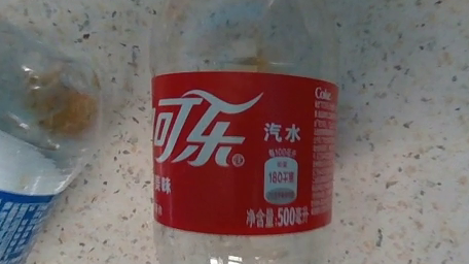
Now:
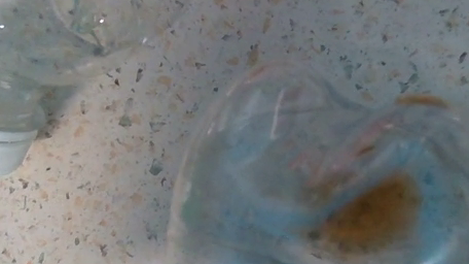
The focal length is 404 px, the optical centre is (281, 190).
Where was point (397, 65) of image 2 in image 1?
[76, 13]
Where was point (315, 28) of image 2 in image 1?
out of view
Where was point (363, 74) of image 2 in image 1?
[56, 16]
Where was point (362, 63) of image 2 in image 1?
[56, 9]
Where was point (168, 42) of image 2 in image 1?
out of view
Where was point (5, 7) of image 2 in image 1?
out of view
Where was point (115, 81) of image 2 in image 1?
out of view
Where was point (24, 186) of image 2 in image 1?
out of view
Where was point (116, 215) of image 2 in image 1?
out of view
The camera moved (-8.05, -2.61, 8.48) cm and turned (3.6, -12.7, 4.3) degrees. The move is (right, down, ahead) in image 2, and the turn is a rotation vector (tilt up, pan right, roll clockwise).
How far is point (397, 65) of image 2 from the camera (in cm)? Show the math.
In image 1: (76, 13)
Lens distortion: small
Corrected for the turn = (76, 13) rotated by (-3.6, 12.7, -4.3) degrees = (172, 66)
Parallax in x = 172 − 397 = -225 px
Pixels from centre = 172 − 281 = -109 px
Depth = (focal length × move right − pixels from centre × move ahead) / parallax = (404 × (-8.05) − (-109) × 8.48) / (-225) = (-3252.2 − (-924.32)) / (-225) = -2327.88 / (-225) = 10.3 cm
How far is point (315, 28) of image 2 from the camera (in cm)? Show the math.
In image 1: out of view, so can't triangulate
Depth ≈ 10.5 cm
